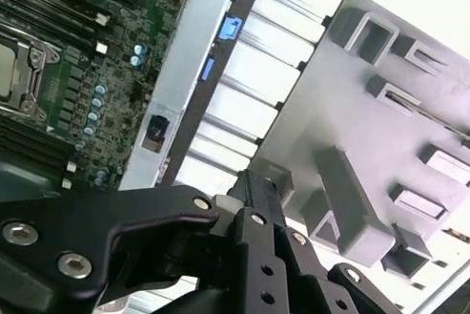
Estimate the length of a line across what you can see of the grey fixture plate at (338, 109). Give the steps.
True size ~ 20.0 cm
Edges: (327, 243), (447, 47)
Apparent size = sqrt((447 - 327)**2 + (243 - 47)**2) = 230 px
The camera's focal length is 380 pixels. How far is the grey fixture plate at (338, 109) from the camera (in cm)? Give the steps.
Depth = focal length * true size / apparent size = 380 * 20.0 / 230 = 33.0 cm
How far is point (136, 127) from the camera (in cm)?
34.6
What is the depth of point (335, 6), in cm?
30.5
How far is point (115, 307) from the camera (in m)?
0.272
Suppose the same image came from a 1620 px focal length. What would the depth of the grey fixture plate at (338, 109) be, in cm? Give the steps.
Depth = focal length * true size / apparent size = 1620 * 20.0 / 230 = 140.9 cm
